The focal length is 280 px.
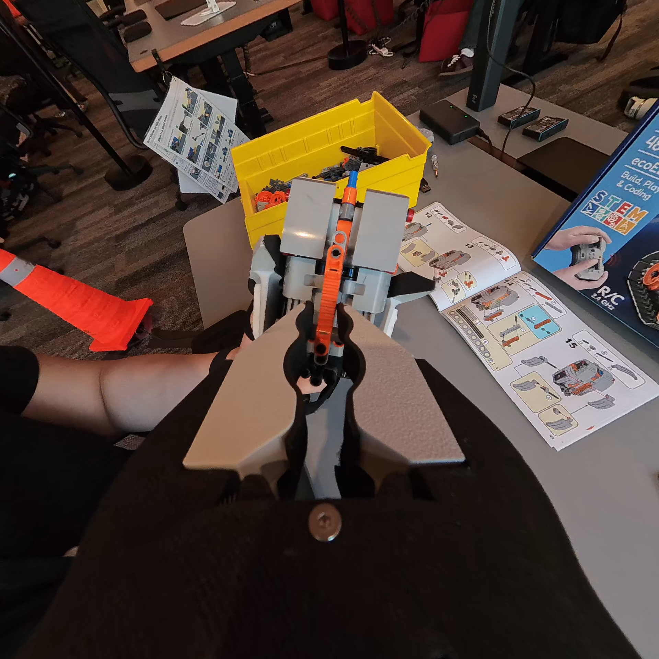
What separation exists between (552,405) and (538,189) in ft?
1.142

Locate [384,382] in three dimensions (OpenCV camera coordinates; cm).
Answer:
(1.7, 1.6, 8.6)

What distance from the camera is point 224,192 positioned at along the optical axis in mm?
1464

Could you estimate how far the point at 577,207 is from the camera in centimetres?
29.9

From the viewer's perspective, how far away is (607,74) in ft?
5.508

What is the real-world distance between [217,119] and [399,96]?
4.974 ft

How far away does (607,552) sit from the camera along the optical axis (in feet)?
0.746

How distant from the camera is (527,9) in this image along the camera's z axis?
1898 mm

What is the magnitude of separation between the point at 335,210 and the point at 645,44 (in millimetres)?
3089

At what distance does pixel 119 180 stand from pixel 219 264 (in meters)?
2.507

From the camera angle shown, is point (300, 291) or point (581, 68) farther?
point (581, 68)

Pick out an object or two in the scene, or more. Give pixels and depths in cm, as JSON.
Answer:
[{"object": "orange beam", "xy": [330, 285], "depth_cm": 14.8}, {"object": "grey table", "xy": [588, 534], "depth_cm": 23.5}, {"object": "open instruction booklet", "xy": [517, 321], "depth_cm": 33.2}, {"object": "blue box", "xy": [624, 221], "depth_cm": 26.9}, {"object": "forearm", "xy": [125, 385], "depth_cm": 32.9}]

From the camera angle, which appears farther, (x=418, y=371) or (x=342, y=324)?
(x=342, y=324)

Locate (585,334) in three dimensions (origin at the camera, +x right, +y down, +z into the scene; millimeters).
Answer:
(288, 6, 312)

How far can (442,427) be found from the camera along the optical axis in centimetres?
7.2

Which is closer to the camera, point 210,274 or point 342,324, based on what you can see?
point 342,324

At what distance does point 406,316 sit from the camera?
37.4 cm

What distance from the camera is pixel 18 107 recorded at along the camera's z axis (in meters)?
2.770
